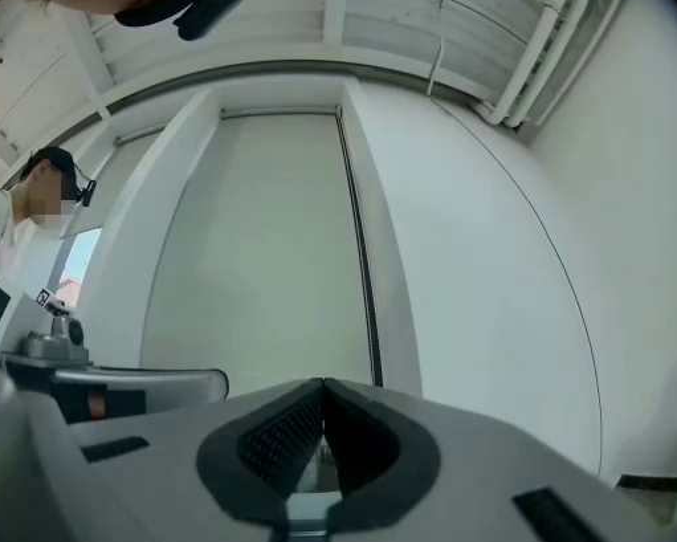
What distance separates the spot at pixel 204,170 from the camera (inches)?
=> approx. 30.3 in
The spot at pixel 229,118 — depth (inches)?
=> approx. 38.9 in
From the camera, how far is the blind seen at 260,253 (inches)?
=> approx. 24.6 in
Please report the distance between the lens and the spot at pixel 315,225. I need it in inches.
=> approx. 27.5 in
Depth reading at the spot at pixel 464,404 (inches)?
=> approx. 12.5 in
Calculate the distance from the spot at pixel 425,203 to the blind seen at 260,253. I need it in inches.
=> approx. 20.7 in
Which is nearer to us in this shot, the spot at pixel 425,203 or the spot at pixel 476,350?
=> the spot at pixel 476,350
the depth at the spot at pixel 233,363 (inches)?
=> approx. 18.6 in
